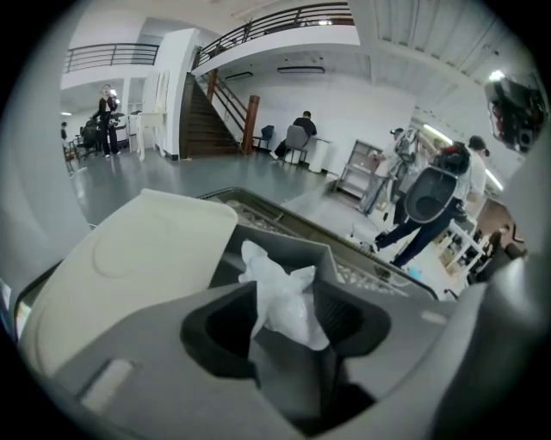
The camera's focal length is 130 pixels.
The surface at (363, 111) lies at a distance from the surface at (184, 162) of about 370 cm.
The surface at (284, 141) lies at a distance from the surface at (285, 117) of about 104 cm.
The surface at (357, 179) lies at a distance from the surface at (312, 131) of about 153 cm.
